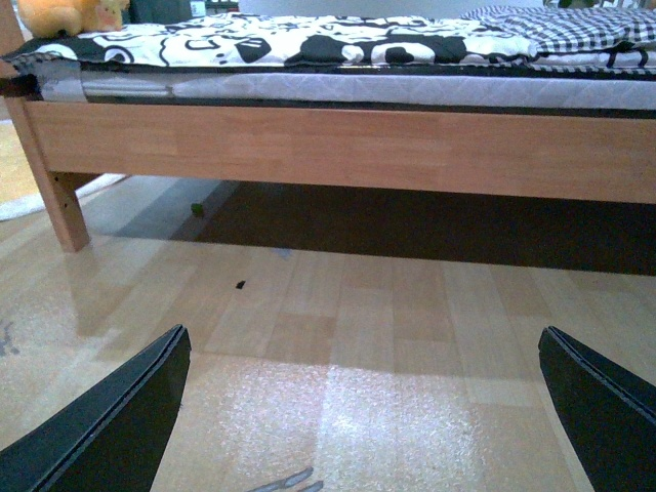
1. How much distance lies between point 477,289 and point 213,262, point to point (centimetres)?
Point 477,289 and point 213,262 are 68.5 cm apart.
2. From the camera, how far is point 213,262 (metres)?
Point 213,262 lies at roughly 1.100 m from the camera.
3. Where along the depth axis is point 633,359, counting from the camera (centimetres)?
The camera sees point 633,359 at a depth of 81.5 cm.
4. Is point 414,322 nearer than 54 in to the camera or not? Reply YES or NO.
YES
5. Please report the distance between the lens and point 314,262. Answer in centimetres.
The z-distance from the camera to point 314,262 is 110.0 cm.
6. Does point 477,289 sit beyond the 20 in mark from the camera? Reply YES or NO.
YES
